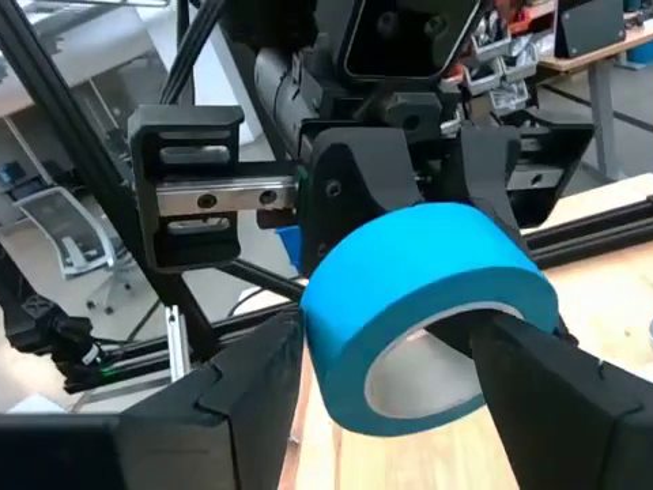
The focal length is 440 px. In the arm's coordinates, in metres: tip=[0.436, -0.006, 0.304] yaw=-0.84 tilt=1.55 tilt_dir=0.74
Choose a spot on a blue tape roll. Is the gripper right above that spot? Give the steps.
Blue tape roll: at (427, 264)
Where the gripper would land: (385, 322)
Error right in the picture ~ 0.014 m
Error up in the picture ~ -0.011 m, after correcting for the viewing angle (in raw pixels, the point is above the landing spot)
Picture right, in the arm's axes = (cos(yaw), sin(yaw)) = (cos(-0.84), sin(-0.84)) = (0.667, -0.745)
Picture up, in the arm's axes = (-sin(yaw), cos(yaw)) = (0.745, 0.667)
Move = error right * picture right + error up * picture up = 0.014 * (0.667, -0.745) + (-0.011) * (0.745, 0.667) = (0.001, -0.018) m
Goal = tip + move = (0.436, -0.006) + (0.001, -0.018) = (0.437, -0.024) m
Length of the move = sqrt(0.001**2 + (-0.018)**2) = 0.018 m
Lined up (within 0.02 m)? 0.018 < 0.02, so yes
